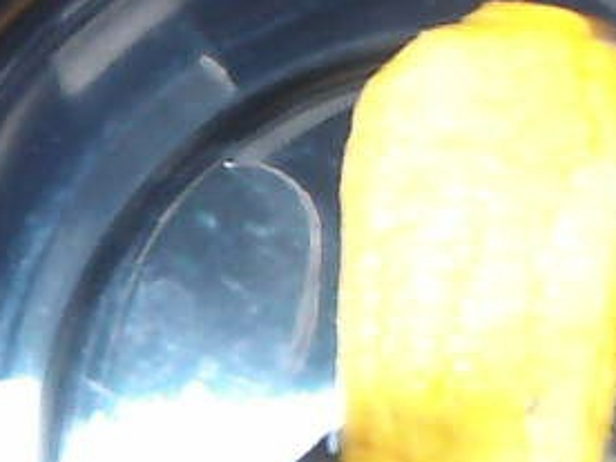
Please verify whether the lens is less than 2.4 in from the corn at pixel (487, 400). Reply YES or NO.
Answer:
NO
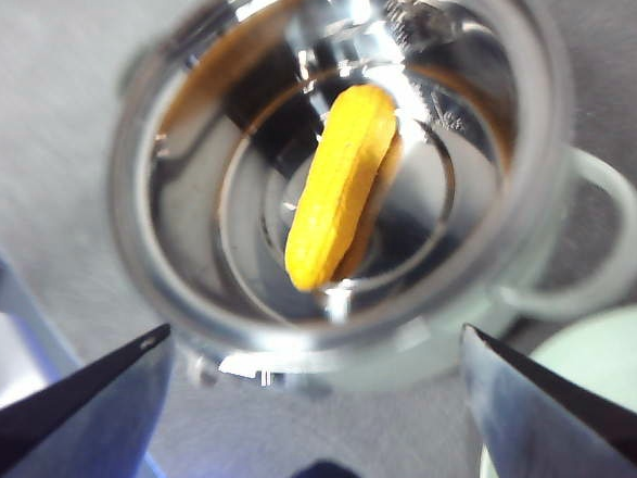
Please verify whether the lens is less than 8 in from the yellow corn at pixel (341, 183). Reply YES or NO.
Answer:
NO
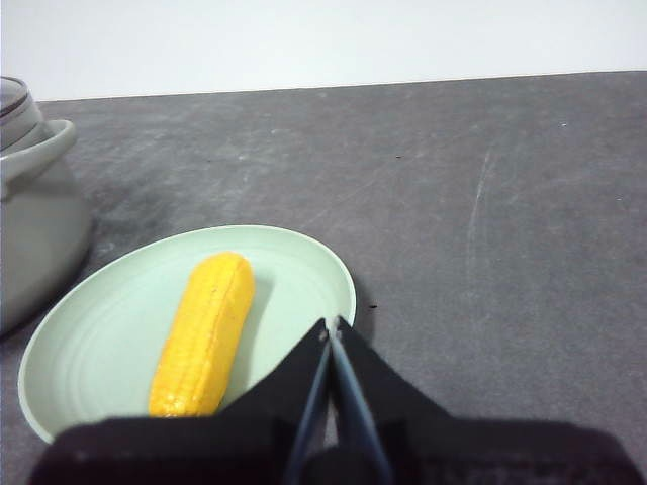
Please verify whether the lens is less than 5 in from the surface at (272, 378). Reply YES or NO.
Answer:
YES
